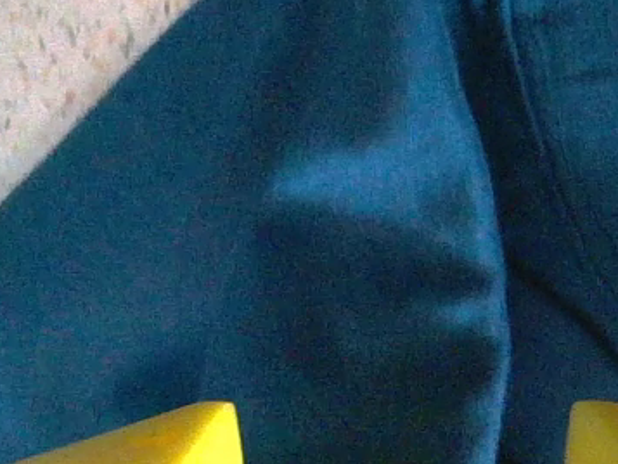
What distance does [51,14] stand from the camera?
0.150 m

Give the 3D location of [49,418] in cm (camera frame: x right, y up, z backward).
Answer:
(-6.9, -5.0, -19.5)

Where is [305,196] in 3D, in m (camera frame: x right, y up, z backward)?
(0.000, 0.006, -0.111)

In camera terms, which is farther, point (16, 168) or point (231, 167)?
point (16, 168)

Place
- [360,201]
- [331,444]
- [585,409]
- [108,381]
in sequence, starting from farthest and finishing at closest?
[108,381]
[331,444]
[360,201]
[585,409]

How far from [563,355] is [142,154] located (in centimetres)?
9.3

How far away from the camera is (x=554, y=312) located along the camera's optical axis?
0.381ft

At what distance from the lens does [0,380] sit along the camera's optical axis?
195mm

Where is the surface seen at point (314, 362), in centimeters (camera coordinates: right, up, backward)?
(0.1, -2.4, -12.6)

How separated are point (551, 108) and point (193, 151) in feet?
0.238

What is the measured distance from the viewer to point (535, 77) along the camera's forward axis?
0.099 metres

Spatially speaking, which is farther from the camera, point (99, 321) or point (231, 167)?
point (99, 321)

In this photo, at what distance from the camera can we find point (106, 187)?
6.10 inches

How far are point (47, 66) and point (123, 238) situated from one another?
0.042m

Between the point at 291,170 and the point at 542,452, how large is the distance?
72 millimetres

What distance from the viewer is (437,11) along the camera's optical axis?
9.5 cm

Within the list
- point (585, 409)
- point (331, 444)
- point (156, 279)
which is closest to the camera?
point (585, 409)

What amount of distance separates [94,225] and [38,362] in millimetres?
48

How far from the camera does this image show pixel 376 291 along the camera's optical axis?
11.4cm

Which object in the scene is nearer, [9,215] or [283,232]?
[283,232]

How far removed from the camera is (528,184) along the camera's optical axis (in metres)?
0.109

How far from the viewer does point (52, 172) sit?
163 millimetres
